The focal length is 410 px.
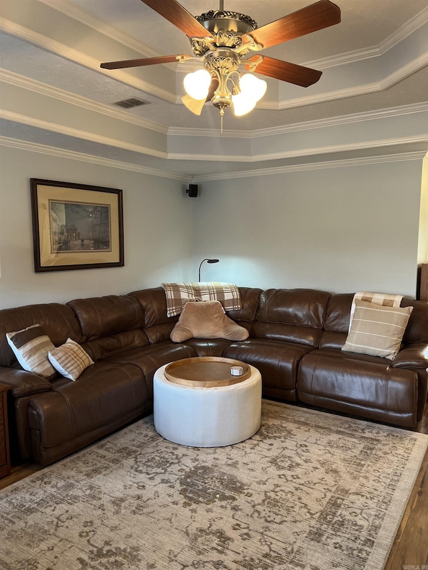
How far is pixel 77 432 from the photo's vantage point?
2.75 metres

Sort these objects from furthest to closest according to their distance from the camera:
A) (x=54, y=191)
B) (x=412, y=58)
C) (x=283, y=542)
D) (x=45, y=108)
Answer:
(x=54, y=191) → (x=45, y=108) → (x=412, y=58) → (x=283, y=542)

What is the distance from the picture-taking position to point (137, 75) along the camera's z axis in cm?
294

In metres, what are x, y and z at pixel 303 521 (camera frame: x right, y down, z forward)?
(0.47, 1.24, 2.14)

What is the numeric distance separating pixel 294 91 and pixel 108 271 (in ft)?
8.27

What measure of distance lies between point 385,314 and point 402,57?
6.75 feet

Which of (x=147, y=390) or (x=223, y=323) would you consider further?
(x=223, y=323)

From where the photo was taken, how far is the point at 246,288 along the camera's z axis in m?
4.84

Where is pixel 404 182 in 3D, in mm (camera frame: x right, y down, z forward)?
(1891, -1024, 4059)

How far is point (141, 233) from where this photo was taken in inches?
187

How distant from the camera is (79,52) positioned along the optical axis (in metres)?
2.51

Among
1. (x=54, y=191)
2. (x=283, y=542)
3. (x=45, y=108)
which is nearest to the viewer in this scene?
(x=283, y=542)

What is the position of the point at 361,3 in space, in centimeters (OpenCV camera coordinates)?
(83, -159, 230)

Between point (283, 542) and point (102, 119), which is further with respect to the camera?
point (102, 119)

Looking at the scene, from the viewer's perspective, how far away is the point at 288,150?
13.7 feet

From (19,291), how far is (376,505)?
3.12 meters

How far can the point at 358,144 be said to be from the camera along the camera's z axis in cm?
379

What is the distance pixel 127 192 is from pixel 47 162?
101 cm

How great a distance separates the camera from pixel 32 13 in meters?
2.20

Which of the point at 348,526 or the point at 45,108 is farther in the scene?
the point at 45,108

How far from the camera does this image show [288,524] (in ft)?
6.94

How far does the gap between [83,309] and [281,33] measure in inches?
108

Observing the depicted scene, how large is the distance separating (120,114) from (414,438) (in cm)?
359
